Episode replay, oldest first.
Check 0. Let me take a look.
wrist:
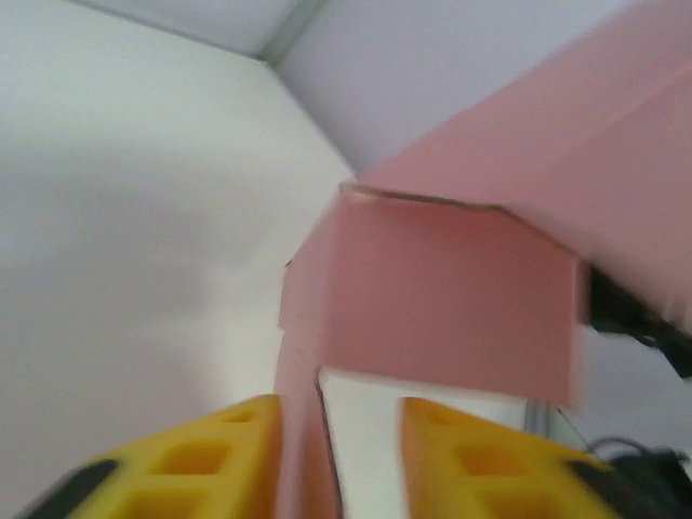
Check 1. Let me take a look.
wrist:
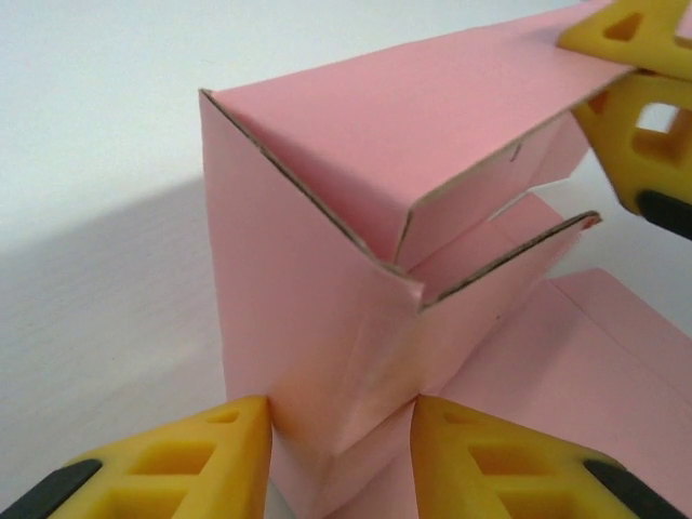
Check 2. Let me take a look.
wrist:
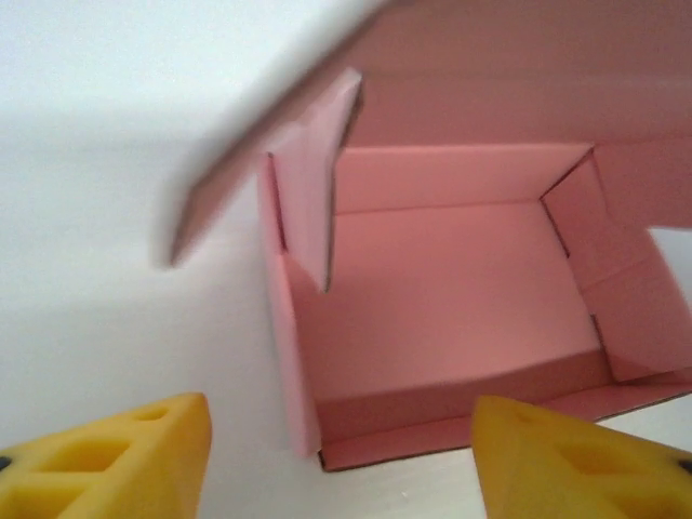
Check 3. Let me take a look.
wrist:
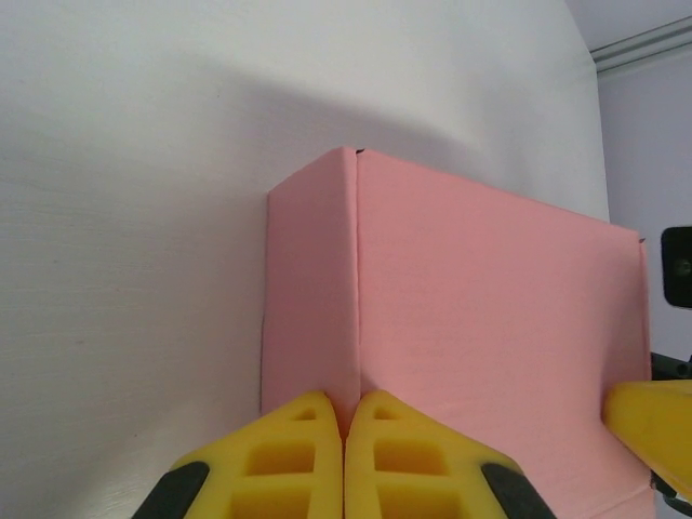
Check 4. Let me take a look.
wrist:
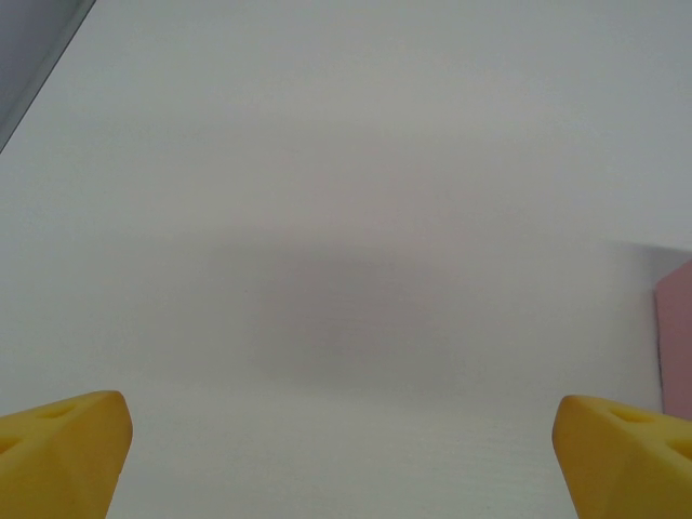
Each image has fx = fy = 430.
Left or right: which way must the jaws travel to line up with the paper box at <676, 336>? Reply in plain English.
Relative to my fingers, the paper box at <676, 336> is on my right.
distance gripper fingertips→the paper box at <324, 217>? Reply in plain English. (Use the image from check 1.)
The paper box at <324, 217> is located 57mm from the end effector's fingertips.
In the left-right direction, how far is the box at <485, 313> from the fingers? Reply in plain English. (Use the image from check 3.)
The sideways correction needed to align the end effector with the box at <485, 313> is 38mm to the right.
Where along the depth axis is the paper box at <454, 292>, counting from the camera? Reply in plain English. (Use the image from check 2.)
From where the picture was taken, the paper box at <454, 292> is about 194mm away.
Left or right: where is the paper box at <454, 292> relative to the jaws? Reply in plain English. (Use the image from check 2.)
Aligning the TCP with the paper box at <454, 292> requires a shift to the right.
